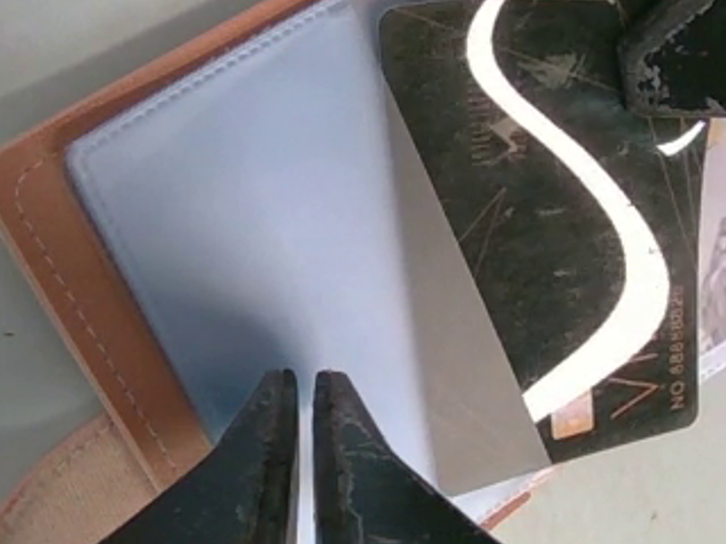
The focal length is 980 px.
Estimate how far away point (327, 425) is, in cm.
11.8
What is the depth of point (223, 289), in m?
0.15
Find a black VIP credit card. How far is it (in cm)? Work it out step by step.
Location: (566, 173)
Endpoints: (460, 240), (702, 171)
Size in pixels = sqrt((702 - 460)^2 + (240 - 171)^2) = 252 px
Actual size: about 4.2 cm
Distance = focal length * actual size / size in pixels = 980 * 4.2 / 252 = 16.3 cm
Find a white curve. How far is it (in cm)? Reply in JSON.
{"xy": [631, 320], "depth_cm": 17.2}
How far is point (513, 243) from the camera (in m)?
0.16
